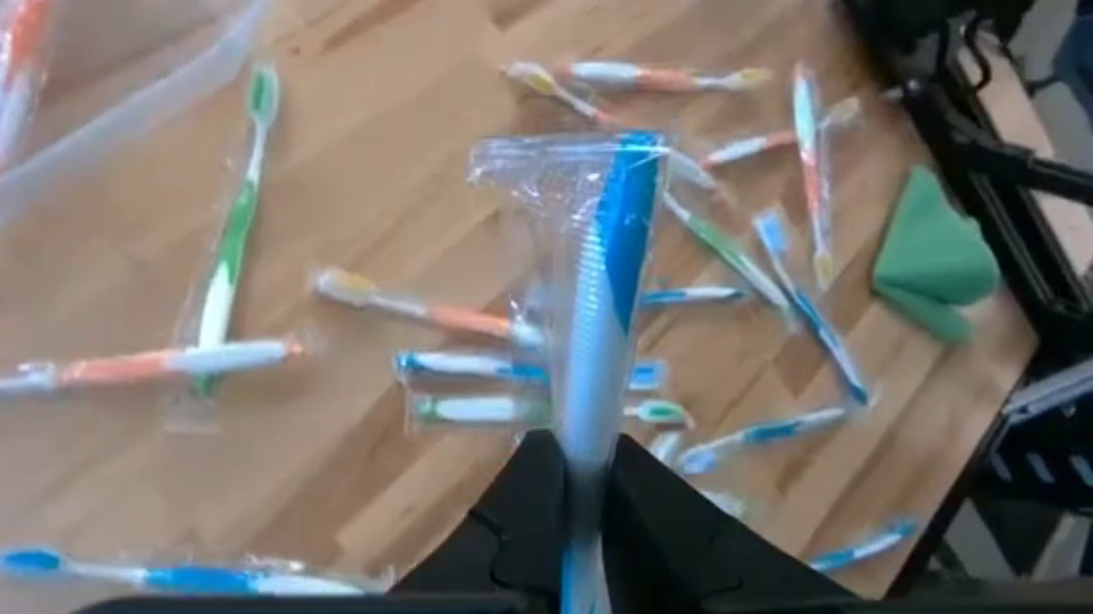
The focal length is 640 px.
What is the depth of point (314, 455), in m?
0.37
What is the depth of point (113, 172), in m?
0.34
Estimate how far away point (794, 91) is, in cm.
55.3
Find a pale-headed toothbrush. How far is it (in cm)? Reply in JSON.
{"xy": [811, 137], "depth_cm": 54.8}
